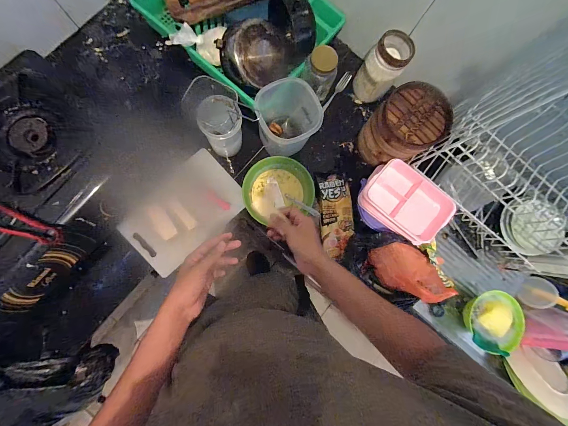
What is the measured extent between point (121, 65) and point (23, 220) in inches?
18.22

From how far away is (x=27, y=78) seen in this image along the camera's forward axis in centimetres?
53.9

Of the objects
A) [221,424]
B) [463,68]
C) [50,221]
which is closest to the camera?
[221,424]

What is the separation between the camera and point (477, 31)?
58.5cm

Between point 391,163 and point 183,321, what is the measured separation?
0.567 m

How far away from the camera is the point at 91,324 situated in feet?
2.099

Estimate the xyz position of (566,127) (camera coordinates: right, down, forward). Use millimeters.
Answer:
(585, -178, 531)

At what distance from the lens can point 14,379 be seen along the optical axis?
556 mm

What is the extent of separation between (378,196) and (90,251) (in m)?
0.721

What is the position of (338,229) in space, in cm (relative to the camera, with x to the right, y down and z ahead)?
(14.3, 4.4, 66.6)

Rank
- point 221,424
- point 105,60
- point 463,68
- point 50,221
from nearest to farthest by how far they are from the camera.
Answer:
1. point 221,424
2. point 50,221
3. point 463,68
4. point 105,60

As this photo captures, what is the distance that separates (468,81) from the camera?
2.034 feet

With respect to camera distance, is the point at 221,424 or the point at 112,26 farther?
the point at 112,26

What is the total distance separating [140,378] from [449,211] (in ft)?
2.294

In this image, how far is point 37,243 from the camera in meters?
0.520

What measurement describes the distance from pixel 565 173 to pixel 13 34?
1.266m

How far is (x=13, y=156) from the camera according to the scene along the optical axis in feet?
1.710

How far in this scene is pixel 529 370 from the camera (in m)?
0.653

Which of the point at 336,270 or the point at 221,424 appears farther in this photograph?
the point at 336,270

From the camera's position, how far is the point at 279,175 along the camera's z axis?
25.83 inches

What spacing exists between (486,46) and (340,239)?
0.542 metres

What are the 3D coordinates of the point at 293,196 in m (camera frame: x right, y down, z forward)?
(0.027, -0.041, 0.663)
